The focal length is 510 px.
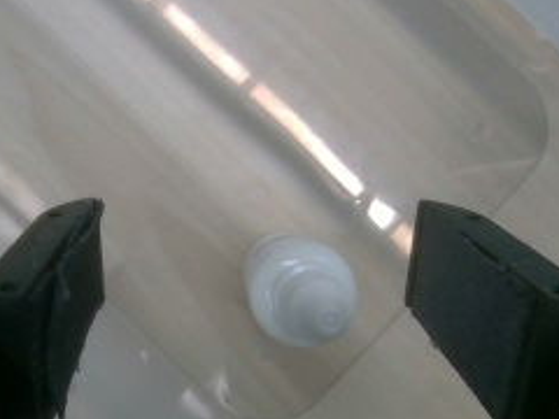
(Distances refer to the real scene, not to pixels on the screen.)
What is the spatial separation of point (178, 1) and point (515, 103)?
0.463 ft

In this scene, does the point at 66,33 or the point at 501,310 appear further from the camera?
the point at 66,33

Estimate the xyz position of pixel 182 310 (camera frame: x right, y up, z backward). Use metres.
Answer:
(-0.039, -0.040, -0.197)

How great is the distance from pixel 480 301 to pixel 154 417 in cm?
15.1

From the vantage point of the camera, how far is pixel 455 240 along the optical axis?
9.5 cm

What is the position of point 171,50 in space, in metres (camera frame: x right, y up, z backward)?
(-0.043, 0.063, -0.195)

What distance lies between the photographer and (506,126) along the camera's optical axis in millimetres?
216

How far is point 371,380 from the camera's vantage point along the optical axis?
0.21m

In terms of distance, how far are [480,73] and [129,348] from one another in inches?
6.99

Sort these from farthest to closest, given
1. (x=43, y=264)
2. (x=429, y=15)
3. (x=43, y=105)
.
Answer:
(x=429, y=15) > (x=43, y=105) > (x=43, y=264)

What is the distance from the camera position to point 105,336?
7.58 inches

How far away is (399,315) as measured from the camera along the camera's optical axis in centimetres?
21.0

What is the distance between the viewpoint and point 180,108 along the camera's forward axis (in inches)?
7.73

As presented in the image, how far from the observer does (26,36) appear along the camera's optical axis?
0.19 metres

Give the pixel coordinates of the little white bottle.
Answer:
[299,292]

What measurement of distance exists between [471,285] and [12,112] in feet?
0.57

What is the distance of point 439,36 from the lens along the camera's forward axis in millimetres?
211

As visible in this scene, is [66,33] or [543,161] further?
[543,161]
